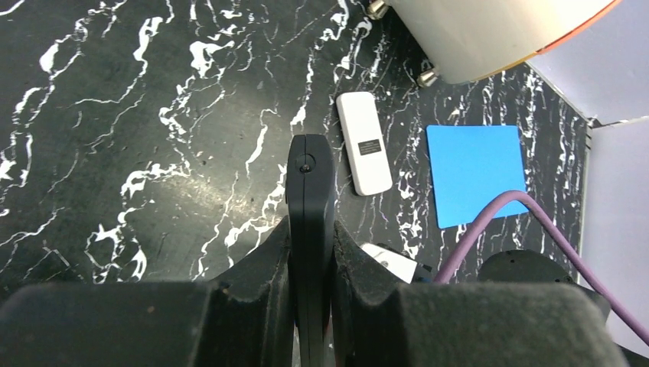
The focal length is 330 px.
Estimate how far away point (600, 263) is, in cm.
74.5
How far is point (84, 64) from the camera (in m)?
0.294
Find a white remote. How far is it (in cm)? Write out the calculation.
Location: (357, 107)
Edges: (353, 93), (375, 193)
Apparent size = sqrt((375 - 353)^2 + (193 - 93)^2) = 102 px
Physical size ≈ 13.3 cm
Depth = focal length * physical size / apparent size = 330 * 13.3 / 102 = 43.0 cm
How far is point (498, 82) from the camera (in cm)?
62.7
